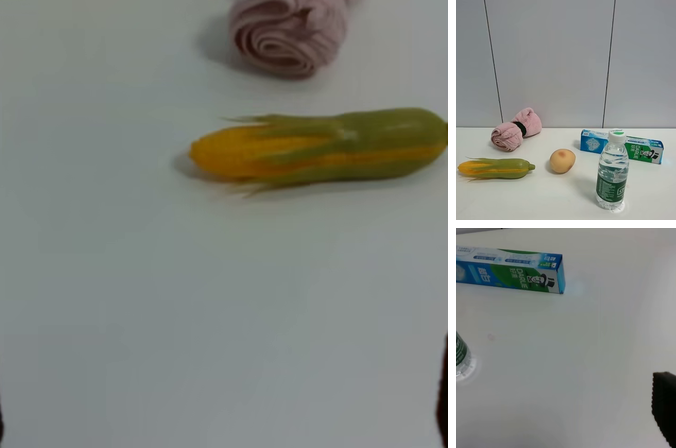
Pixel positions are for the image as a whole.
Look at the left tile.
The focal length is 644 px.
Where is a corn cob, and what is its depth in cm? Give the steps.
Position in the image: (327, 147)
Opposite edges: (325, 116), (331, 181)
Apparent size = √((331 - 325)² + (181 - 116)²) = 65 px
Actual size ≈ 4.6 cm
Depth = focal length × actual size / apparent size = 644 × 4.6 / 65 = 45.6 cm
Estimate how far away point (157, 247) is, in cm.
42.2
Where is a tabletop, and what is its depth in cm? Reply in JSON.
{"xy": [48, 237], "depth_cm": 42.9}
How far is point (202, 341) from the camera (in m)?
0.377
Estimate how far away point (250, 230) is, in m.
0.431
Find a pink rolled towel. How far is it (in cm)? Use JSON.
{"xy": [291, 24], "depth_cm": 48.1}
